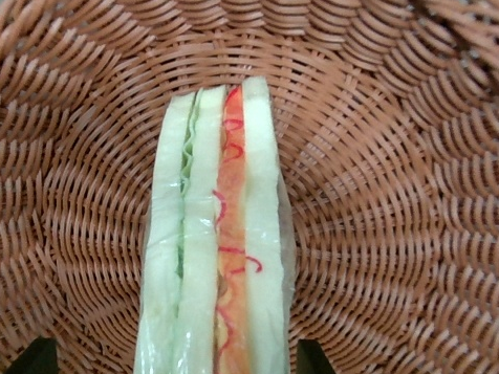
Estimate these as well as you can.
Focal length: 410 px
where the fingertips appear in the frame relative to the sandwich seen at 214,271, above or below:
below
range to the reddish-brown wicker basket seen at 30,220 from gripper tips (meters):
0.125
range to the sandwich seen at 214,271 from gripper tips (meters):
0.046
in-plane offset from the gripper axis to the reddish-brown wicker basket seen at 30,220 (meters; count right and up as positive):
[-0.091, 0.037]
